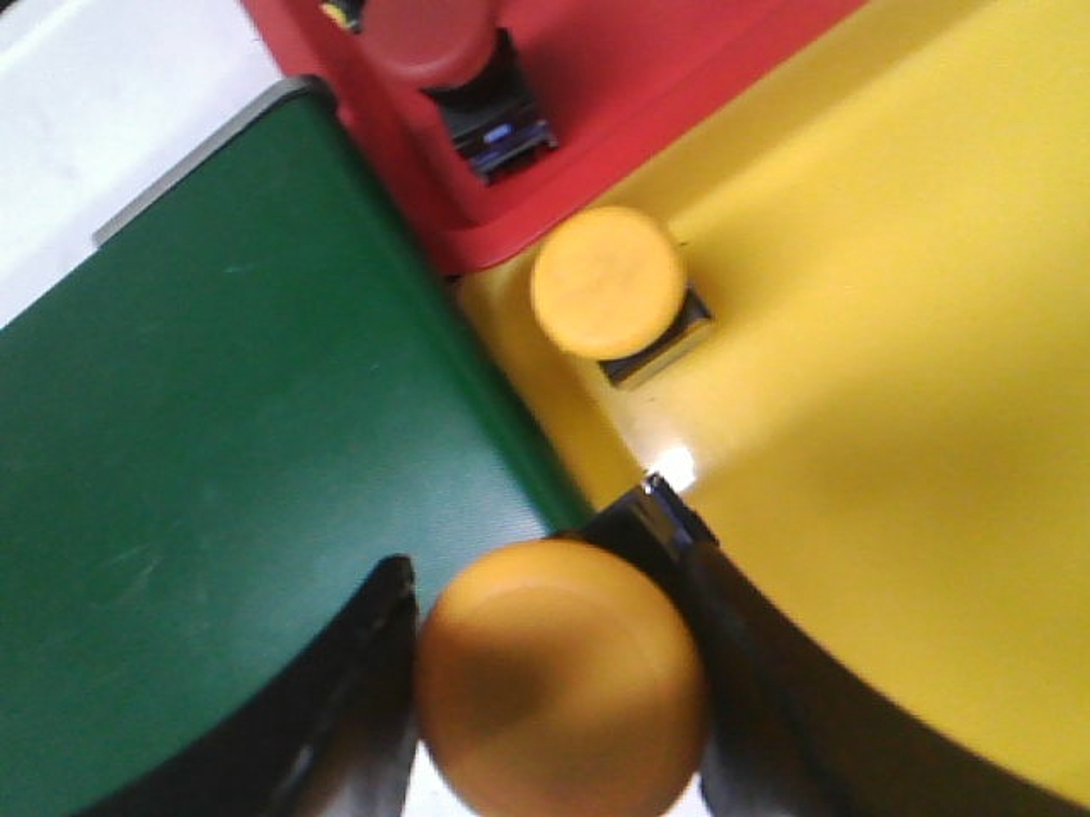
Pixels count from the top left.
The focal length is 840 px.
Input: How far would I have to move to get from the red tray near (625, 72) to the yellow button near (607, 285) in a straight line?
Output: 11.7 cm
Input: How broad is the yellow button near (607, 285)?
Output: 3.8 cm
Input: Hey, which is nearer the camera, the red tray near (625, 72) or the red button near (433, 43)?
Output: the red button
